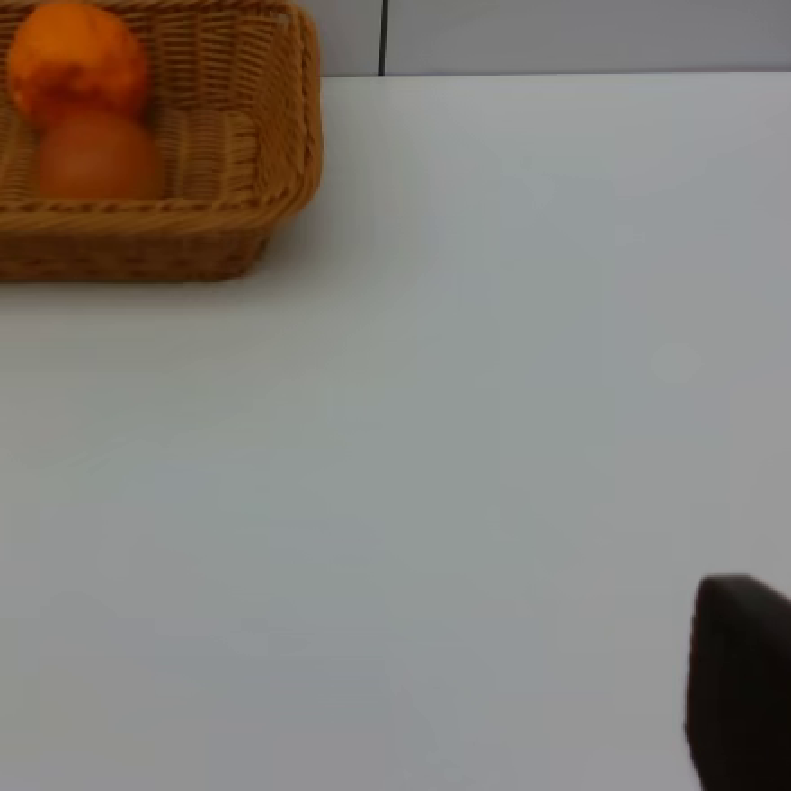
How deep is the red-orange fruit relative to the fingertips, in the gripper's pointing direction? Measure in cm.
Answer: 43.1 cm
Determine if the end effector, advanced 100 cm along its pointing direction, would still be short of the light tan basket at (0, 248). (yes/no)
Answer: no
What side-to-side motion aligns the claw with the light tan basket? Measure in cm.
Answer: left by 13.0 cm
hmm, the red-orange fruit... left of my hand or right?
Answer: left
